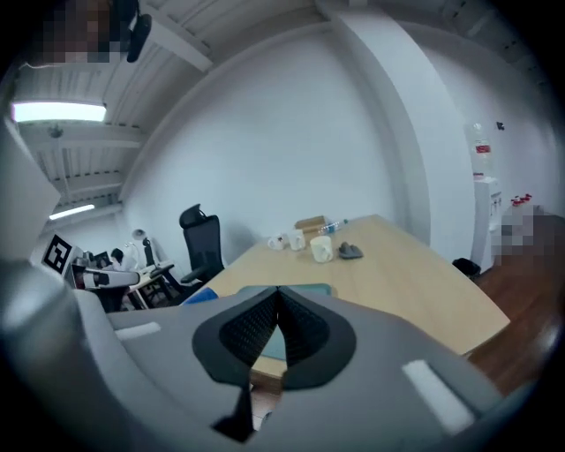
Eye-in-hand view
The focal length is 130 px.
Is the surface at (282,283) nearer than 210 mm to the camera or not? no
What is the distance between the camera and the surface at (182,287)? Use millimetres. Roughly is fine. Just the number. 1026
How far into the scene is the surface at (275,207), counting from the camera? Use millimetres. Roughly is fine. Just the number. 1148
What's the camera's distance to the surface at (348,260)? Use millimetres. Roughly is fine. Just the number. 495
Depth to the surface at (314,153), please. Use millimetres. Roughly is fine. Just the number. 933
